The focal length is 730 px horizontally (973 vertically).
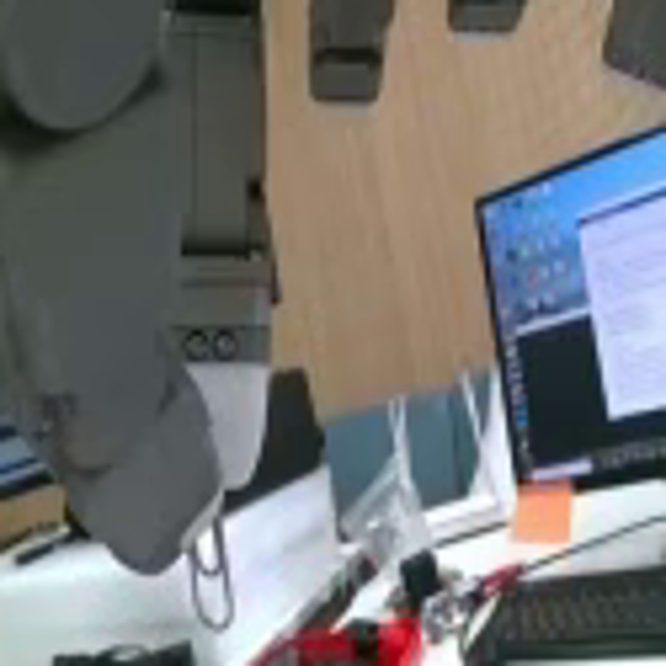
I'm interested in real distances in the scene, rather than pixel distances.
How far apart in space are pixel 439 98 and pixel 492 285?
192.5 centimetres

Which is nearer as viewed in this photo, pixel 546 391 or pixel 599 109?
pixel 546 391

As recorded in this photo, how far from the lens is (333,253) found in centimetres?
303.4

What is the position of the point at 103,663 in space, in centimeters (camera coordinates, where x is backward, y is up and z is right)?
(-86.7, -29.3, -26.9)

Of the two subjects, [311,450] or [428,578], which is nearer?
[428,578]

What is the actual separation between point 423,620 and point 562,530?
0.193 metres

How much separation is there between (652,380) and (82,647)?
852 mm

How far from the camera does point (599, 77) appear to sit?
2.571 metres

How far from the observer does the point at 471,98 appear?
9.103 feet

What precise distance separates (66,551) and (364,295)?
1.830 m

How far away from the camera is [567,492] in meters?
0.941

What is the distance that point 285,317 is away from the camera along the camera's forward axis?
3.140m

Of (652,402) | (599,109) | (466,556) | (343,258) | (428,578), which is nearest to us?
(652,402)

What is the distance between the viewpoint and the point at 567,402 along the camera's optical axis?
955mm

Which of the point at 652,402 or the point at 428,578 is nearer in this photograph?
the point at 652,402

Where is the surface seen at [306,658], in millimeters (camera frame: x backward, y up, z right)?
(-903, -299, -32)

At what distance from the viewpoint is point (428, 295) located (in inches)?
112.24

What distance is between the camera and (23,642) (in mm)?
1147

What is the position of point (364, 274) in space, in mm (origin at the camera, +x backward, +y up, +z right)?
(-2971, 181, 130)

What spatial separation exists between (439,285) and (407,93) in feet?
1.944

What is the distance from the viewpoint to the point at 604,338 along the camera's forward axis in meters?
0.933

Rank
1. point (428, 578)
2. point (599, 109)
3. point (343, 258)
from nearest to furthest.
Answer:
point (428, 578) < point (599, 109) < point (343, 258)

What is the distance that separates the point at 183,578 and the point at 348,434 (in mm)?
1644
